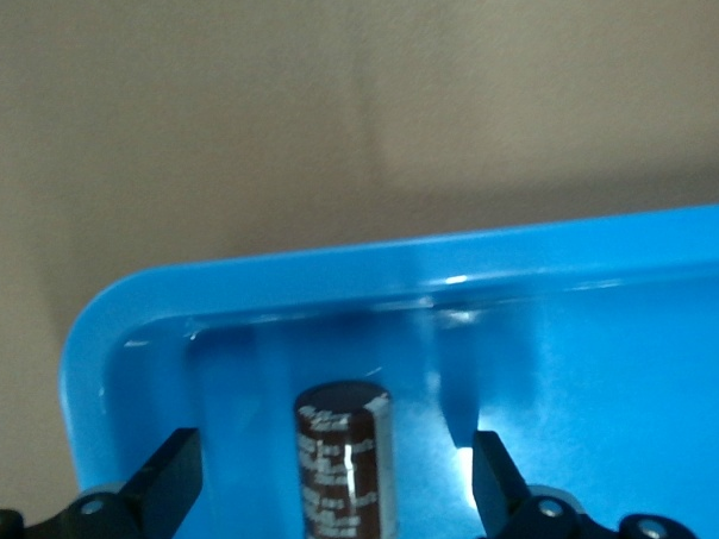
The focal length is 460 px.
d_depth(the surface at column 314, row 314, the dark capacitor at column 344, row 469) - 0.8 inches
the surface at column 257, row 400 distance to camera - 6.0 inches
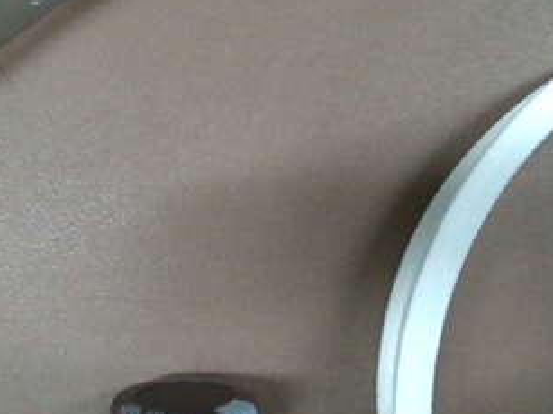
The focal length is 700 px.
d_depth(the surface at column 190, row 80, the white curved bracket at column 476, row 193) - 1.0 inches
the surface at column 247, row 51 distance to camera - 6.3 inches
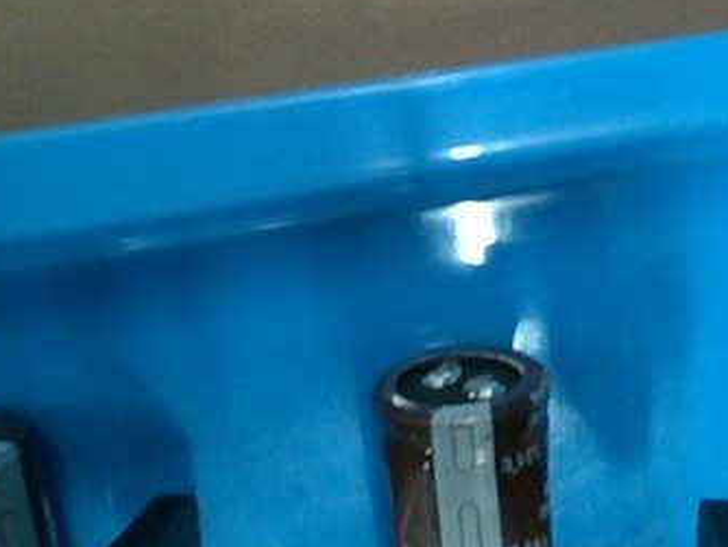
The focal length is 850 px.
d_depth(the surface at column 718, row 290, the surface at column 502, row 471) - 0.9 inches
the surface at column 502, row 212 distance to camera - 5.9 inches
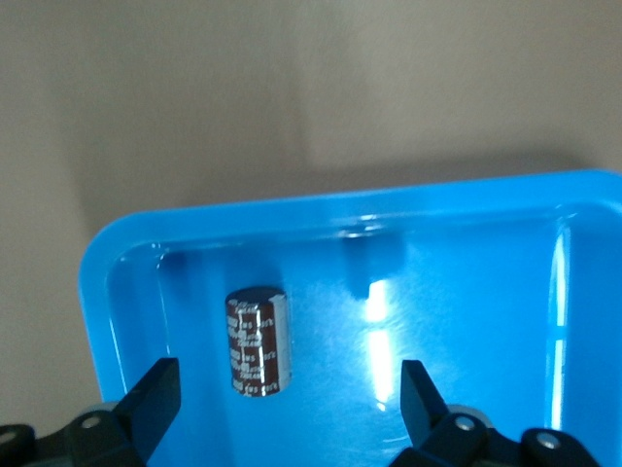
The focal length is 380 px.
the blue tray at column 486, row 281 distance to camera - 7.8 inches
